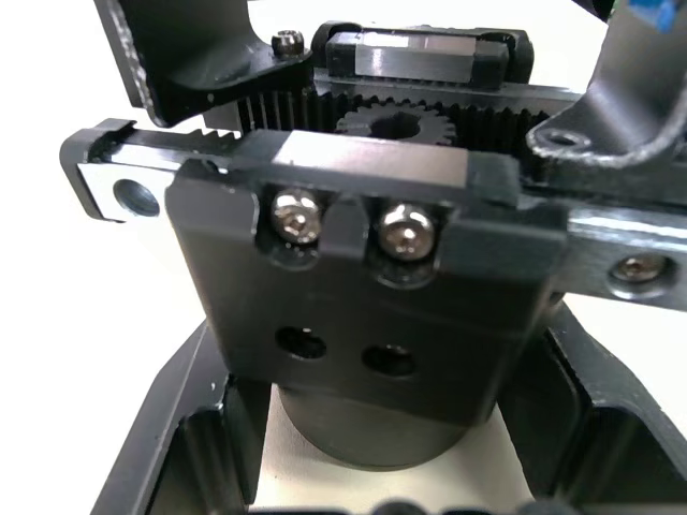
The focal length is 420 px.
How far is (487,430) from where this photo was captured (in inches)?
3.50

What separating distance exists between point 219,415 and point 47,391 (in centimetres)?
6.0

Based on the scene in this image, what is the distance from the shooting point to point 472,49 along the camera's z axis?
0.064 meters

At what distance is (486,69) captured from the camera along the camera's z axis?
0.210 ft

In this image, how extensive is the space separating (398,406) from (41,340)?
92mm

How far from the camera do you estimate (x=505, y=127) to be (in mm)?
63

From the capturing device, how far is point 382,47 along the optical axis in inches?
2.60

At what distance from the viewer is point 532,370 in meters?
0.068

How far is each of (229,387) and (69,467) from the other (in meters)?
0.049

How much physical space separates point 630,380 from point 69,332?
117 mm

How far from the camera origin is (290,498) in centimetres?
8.5

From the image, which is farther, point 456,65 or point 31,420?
point 31,420

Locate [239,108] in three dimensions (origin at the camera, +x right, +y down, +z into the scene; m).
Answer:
(-0.015, -0.021, 0.065)

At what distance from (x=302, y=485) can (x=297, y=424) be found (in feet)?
0.046

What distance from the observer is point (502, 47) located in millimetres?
65

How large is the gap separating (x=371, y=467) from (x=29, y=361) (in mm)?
82

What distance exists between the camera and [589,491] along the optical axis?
61 millimetres

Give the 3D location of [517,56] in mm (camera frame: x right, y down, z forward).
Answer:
(30, -33, 72)

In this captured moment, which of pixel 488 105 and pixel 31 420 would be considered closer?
pixel 488 105

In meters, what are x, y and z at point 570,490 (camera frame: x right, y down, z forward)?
(0.034, 0.037, 0.063)
